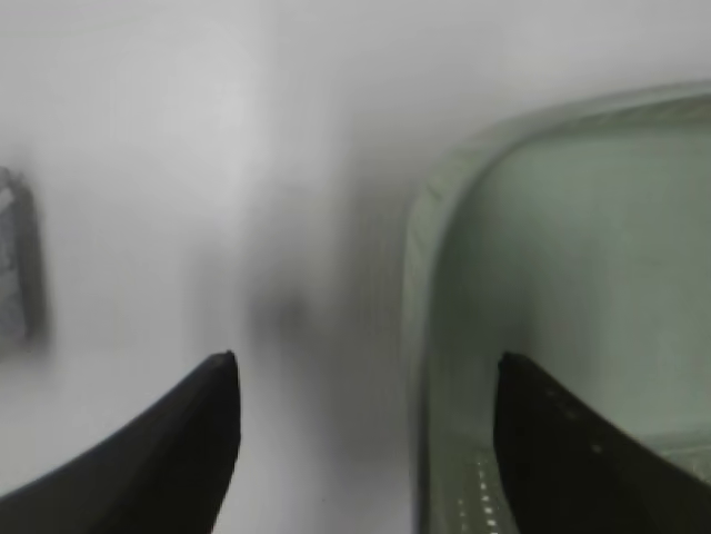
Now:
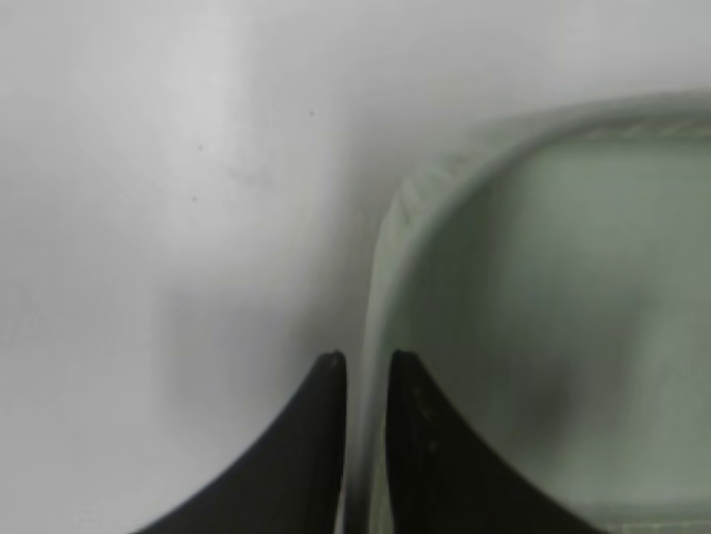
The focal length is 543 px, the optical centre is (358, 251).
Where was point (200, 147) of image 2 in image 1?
[243, 170]
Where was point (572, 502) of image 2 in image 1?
hidden
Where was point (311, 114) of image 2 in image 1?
[331, 134]
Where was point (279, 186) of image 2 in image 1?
[309, 195]
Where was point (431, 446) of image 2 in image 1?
on the gripper
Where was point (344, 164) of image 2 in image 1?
[361, 172]
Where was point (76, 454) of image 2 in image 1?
hidden
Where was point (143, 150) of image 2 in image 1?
[198, 177]
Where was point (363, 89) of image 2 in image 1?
[371, 111]
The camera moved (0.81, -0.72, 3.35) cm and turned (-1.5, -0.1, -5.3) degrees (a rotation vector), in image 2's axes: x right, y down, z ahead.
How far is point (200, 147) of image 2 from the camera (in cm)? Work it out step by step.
Match in image 1: (243, 170)
Lens distortion: small
With the camera's turn undone = (243, 170) rotated by (1.5, 0.1, 5.3) degrees = (252, 145)
Parallax in x = 252 - 200 = 52 px
Pixels from centre = 252 - 358 = -106 px
Depth = (focal length × move right - pixels from centre × move ahead) / parallax = (543 × 0.81 - (-106) × 3.35) / 52 = (439.83 - (-355.1)) / 52 = 794.93 / 52 = 15.3 cm
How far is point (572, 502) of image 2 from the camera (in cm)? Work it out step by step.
Match in image 1: hidden, so can't triangulate
Depth ≈ 17.3 cm
